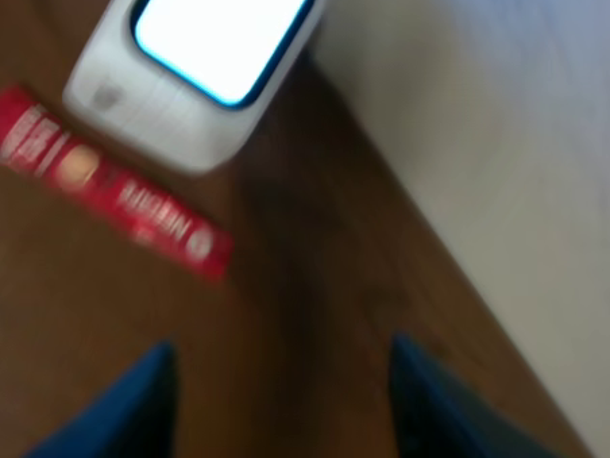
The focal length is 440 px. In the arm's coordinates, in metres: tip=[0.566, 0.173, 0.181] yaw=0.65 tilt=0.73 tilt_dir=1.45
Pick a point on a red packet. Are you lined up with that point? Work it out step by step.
Red packet: at (33, 146)
Where the gripper would land if it went straight down: (105, 290)
Error right in the picture ≈ -0.041 m
Error up in the picture ≈ 0.079 m
Picture right, in the arm's axes = (cos(yaw), sin(yaw)) = (cos(0.65), sin(0.65)) = (0.796, 0.605)
Picture up, in the arm's axes = (-sin(yaw), cos(yaw)) = (-0.605, 0.796)
Move = error right · picture right + error up · picture up = -0.041 · (0.796, 0.605) + 0.079 · (-0.605, 0.796) = (-0.080, 0.038) m
Target = tip + move = (0.566, 0.173) + (-0.080, 0.038) = (0.486, 0.211) m
Length of the move = √((-0.080)² + 0.038²) = 0.089 m
Lined up (within 0.02 m)? 0.089 ≥ 0.02, so no
